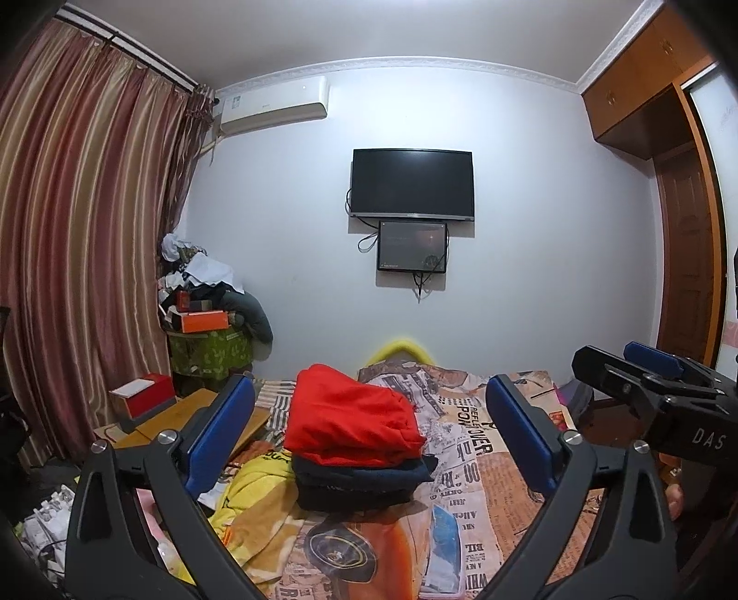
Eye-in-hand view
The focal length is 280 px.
From the camera's point of view, is pixel x=568, y=278 or the red garment farther away? Reply in plain English.
=> Probably pixel x=568, y=278.
Estimate the distance from the camera to the crumpled yellow garment. No need to be exact. Reply in plain English.
=> It's about 0.4 metres away.
Point to a newspaper-print bedspread.
=> x=466, y=466
